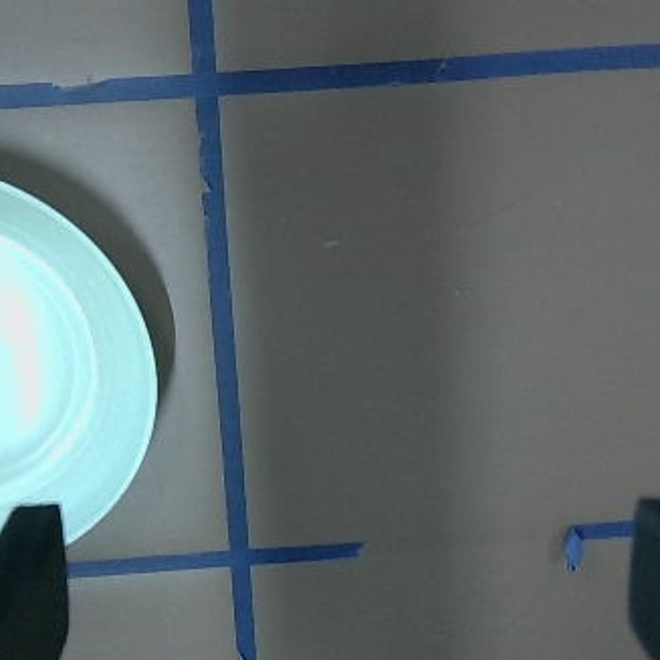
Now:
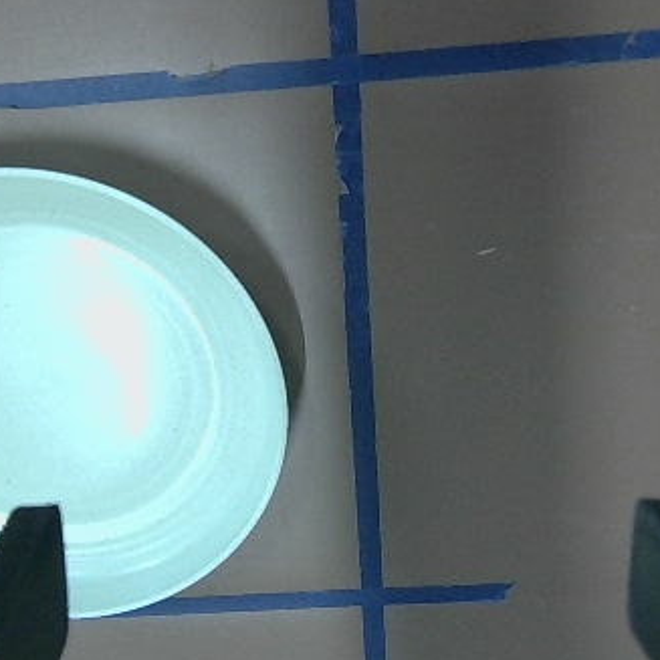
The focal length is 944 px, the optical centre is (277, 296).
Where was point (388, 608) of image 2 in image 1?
[254, 568]
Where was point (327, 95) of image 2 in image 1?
[191, 106]
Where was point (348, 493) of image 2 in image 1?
[215, 462]
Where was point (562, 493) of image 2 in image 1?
[403, 460]
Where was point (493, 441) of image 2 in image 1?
[342, 413]
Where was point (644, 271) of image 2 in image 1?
[464, 262]
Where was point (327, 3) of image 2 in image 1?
[189, 27]
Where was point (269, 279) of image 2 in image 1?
[142, 267]
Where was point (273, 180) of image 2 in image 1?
[145, 180]
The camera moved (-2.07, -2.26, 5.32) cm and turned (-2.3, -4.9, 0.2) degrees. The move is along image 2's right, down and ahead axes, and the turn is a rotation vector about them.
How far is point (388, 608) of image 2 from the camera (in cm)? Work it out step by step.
Same point in image 1: (254, 568)
Lens distortion: small
Corrected for the turn = (254, 568) rotated by (2.3, 4.9, -0.2) degrees = (336, 528)
Disparity in y = 528 − 608 = -80 px
Pixels from centre = 528 − 296 = 232 px
Depth = (focal length × move down − pixels from centre × move ahead) / disparity = (944 × (-2.26) − 232 × 5.32) / (-80) = (-2133.44 − 1234.24) / (-80) = -3367.68 / (-80) = 42.1 cm
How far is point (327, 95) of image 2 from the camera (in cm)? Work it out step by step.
Same point in image 1: (191, 106)
Lens distortion: small
Corrected for the turn = (191, 106) rotated by (2.3, 4.9, -0.2) degrees = (271, 67)
Disparity in x = 271 − 327 = -56 px
Pixels from centre = 271 − 277 = -6 px
Depth = (focal length × move right − pixels from centre × move ahead) / disparity = (944 × (-2.07) − (-6) × 5.32) / (-56) = (-1954.08 − (-31.92)) / (-56) = -1922.16 / (-56) = 34.3 cm
